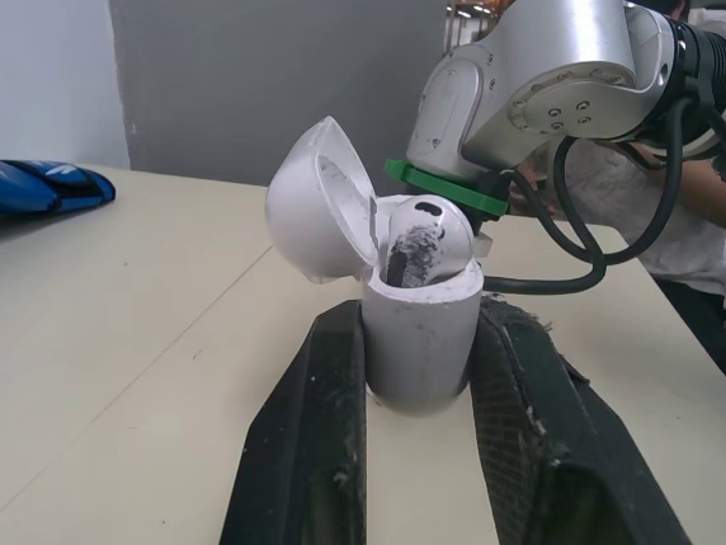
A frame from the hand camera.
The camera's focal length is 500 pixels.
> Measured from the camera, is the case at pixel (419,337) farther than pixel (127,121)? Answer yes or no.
no
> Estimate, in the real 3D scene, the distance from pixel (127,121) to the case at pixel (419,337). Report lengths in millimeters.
897 millimetres
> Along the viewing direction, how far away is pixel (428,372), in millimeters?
80 millimetres
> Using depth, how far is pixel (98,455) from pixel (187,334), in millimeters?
115 millimetres
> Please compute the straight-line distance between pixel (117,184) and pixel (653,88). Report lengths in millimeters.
656 millimetres
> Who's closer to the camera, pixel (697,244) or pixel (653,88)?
pixel (653,88)
